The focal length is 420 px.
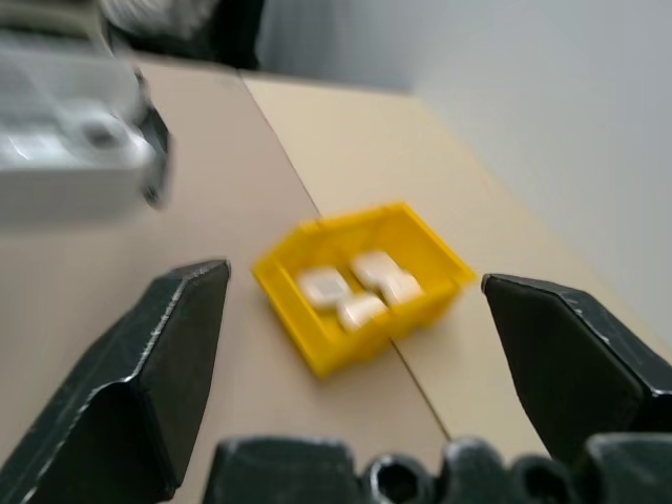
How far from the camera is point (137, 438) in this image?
6.1 cm

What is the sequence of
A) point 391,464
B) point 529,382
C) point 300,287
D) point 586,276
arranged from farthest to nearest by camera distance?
1. point 586,276
2. point 300,287
3. point 529,382
4. point 391,464

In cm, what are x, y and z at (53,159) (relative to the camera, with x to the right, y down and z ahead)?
(-7.0, -2.3, 10.3)

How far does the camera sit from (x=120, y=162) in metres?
0.110

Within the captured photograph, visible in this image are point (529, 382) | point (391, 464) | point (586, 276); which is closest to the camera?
point (391, 464)

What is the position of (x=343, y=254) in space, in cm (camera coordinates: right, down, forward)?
(1.3, 0.3, 40.5)

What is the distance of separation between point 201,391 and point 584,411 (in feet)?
0.221

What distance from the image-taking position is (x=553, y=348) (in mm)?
75

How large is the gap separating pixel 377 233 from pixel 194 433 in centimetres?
35.6

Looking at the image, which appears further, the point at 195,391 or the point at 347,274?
the point at 347,274

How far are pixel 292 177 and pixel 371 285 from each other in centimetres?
22.1

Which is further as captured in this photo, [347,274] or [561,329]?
[347,274]

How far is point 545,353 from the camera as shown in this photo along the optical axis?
78 mm

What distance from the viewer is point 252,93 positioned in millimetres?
675

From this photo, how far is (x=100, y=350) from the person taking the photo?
2.37 inches

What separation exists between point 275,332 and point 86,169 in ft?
0.897

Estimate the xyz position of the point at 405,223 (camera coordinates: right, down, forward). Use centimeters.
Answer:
(7.5, -2.9, 41.9)

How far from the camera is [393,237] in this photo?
0.430 metres

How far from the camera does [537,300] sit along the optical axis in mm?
80

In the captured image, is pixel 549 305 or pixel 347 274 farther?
pixel 347 274

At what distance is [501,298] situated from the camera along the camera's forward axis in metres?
0.095

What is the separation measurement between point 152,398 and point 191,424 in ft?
0.058
